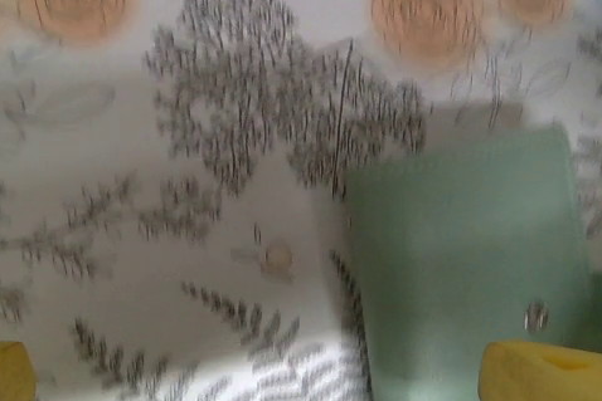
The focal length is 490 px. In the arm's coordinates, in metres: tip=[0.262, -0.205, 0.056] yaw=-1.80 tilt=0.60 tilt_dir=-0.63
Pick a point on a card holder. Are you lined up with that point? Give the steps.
Card holder: at (469, 249)
Spot straight below the gripper: (232, 321)
Offset right in the image: about 0.060 m
Offset up in the image: about 0.019 m
Image right, in the arm's axes = (cos(yaw), sin(yaw)) = (cos(-1.80), sin(-1.80)) = (-0.227, -0.974)
Image up, in the arm's axes = (-sin(yaw), cos(yaw)) = (0.974, -0.227)
Move = offset right * image right + offset up * image up = 0.060 * (-0.227, -0.974) + 0.019 * (0.974, -0.227) = (0.005, -0.063) m
New position = tip + move = (0.262, -0.205) + (0.005, -0.063) = (0.267, -0.268) m
Distance to move = sqrt(0.005^2 + (-0.063)^2) = 0.063 m
Lined up (within 0.02 m)? 0.063 >= 0.02, so no
